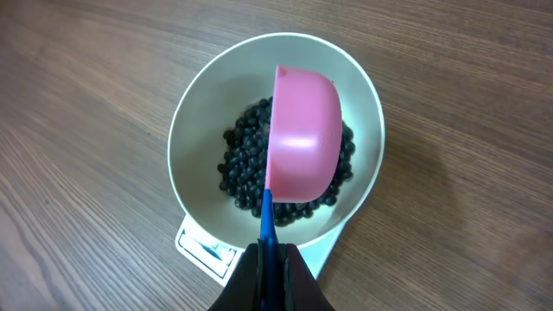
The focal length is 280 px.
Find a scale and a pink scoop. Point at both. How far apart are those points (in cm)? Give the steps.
Scale: pixel (212, 256), depth ≈ 29.1 cm
Pink scoop: pixel (306, 117), depth ≈ 12.7 cm
Gap across the image ≈ 14.5 cm
Depth gap = 29.1 - 12.7 = 16.4 cm
Straight-line distance = √(gap across the image² + depth gap²) = √(14.5² + 16.4²) = 21.9 cm
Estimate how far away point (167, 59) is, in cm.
39.3
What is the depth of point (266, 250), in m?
0.087
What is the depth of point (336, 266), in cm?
26.7
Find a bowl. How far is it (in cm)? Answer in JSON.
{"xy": [233, 82], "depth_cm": 25.8}
